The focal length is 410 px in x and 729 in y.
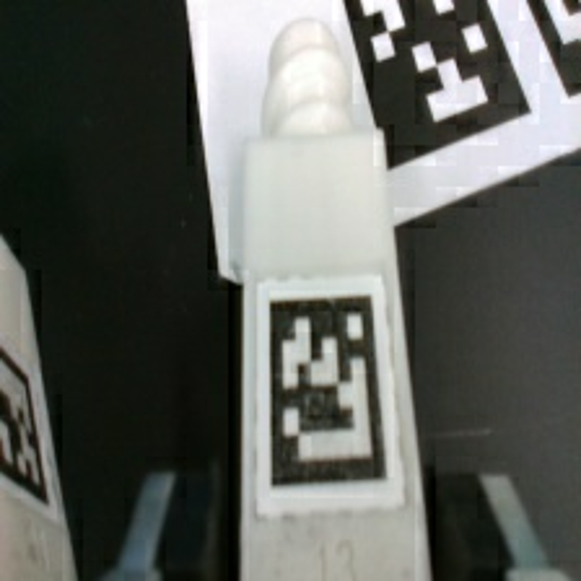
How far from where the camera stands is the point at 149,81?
13.2 centimetres

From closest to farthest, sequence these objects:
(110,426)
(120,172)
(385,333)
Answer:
(385,333) → (110,426) → (120,172)

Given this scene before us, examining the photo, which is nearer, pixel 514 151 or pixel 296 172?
pixel 296 172

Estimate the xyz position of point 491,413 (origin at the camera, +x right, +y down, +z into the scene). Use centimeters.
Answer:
(4.9, 1.8, 10.2)

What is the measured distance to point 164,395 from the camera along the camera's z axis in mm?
103

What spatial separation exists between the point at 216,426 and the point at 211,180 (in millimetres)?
43

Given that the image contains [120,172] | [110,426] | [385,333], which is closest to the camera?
[385,333]

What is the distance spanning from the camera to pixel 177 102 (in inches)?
5.10

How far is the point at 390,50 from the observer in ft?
0.444

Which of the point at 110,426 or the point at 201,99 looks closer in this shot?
the point at 110,426

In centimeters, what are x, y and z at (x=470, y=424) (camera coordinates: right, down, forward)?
(4.3, 1.9, 10.1)

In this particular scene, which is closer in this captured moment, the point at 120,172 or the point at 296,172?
the point at 296,172

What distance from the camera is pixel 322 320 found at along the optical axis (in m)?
0.074

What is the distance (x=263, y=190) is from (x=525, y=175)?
0.084 m

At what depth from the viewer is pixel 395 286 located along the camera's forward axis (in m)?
0.077

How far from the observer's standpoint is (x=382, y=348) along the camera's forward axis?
2.87 inches

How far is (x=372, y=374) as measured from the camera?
2.82 inches

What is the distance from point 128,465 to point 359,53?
0.098 meters

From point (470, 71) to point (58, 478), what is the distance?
0.134 m

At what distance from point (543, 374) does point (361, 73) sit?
0.072 meters

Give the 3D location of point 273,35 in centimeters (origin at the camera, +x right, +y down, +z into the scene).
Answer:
(-0.7, -4.7, 13.7)

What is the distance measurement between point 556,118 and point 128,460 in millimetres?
135

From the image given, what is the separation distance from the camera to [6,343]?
0.090 m
